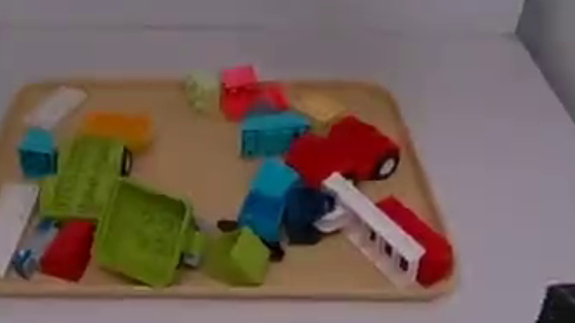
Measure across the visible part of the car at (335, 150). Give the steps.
Actual span ≈ 9.9 cm
Endpoints: (285, 156), (397, 144)
Span in pixels = √((397 - 285)² + (156 - 144)²) = 113 px
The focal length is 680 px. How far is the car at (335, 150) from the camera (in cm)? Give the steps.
Distance from the camera = focal length × actual span / span in pixels = 680 × 9.9 / 113 = 59.6 cm
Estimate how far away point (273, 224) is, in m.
0.515
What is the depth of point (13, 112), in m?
0.666
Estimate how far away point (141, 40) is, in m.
0.801
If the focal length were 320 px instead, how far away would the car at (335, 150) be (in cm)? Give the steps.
Distance from the camera = focal length × actual span / span in pixels = 320 × 9.9 / 113 = 28.0 cm
